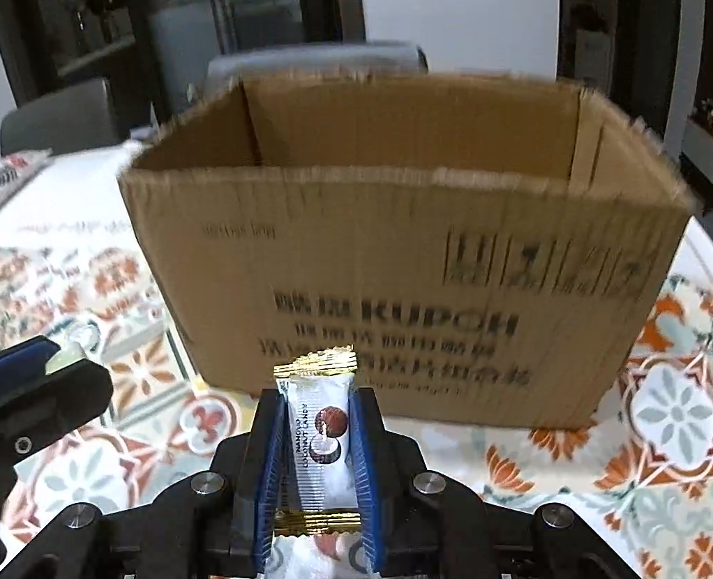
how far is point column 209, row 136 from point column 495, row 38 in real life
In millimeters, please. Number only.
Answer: 1187
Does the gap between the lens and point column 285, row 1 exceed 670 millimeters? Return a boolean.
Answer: true
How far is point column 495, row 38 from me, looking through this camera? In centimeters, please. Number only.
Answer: 107.8
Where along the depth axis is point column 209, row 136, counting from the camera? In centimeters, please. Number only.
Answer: 23.0
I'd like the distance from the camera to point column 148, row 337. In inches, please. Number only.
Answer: 11.7
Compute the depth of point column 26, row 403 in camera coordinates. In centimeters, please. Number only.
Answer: 8.2
